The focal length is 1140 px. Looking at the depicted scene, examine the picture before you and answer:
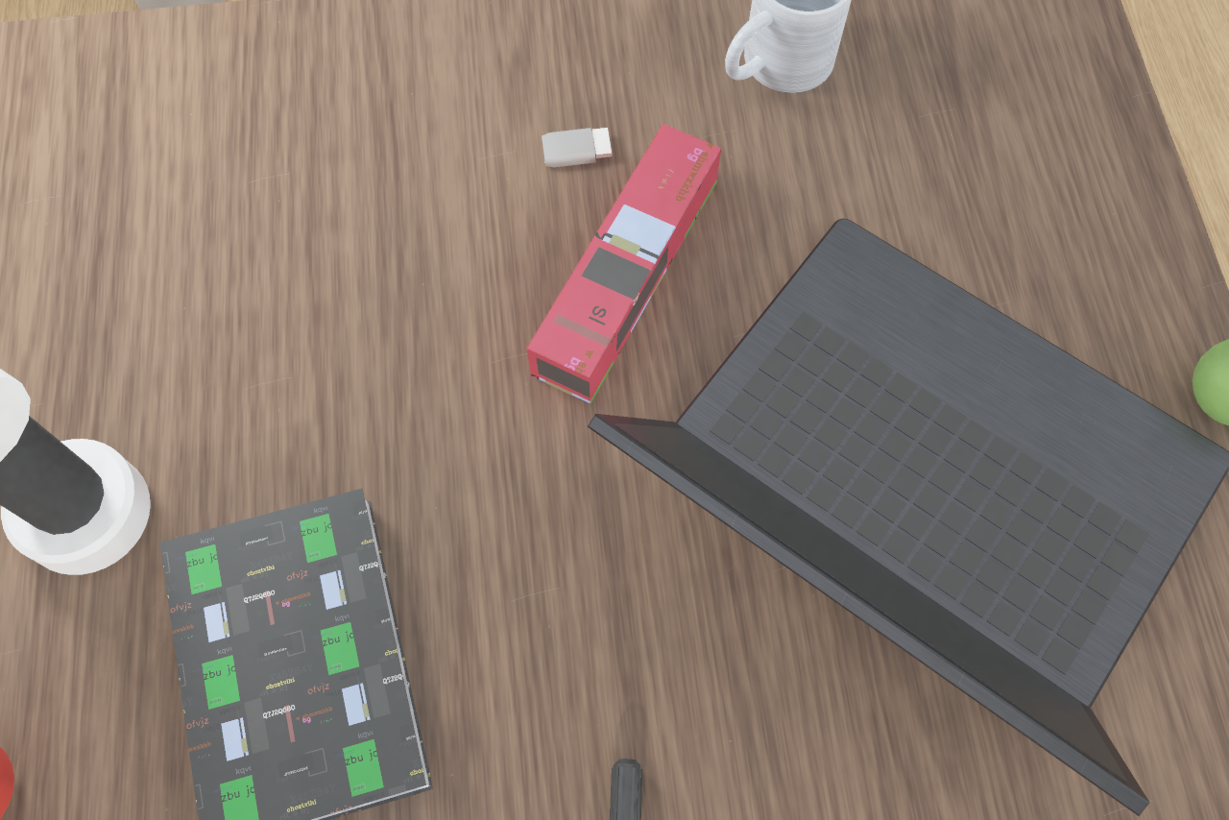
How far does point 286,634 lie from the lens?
2.250 feet

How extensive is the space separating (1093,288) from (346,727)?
58.2 cm

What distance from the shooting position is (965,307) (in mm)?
789

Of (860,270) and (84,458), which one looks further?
(860,270)

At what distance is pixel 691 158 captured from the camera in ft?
2.621

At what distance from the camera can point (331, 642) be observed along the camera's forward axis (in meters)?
0.684

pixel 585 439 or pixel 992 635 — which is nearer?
pixel 992 635

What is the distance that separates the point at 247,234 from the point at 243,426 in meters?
0.151

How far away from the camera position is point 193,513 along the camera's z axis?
29.28 inches

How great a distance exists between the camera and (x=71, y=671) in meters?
0.704

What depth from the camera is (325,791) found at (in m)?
0.651

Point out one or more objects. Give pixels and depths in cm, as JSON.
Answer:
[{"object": "mug", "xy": [788, 43], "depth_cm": 82.8}, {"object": "book", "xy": [292, 665], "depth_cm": 67.8}]

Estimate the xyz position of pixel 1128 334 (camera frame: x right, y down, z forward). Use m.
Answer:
(0.357, -0.052, 0.794)

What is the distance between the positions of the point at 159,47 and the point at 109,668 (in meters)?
0.483

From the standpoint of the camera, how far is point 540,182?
84.4 centimetres

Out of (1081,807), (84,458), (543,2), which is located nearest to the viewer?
(1081,807)

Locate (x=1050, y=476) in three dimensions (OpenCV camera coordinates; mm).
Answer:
(282, 43, 740)

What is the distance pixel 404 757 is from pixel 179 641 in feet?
0.508
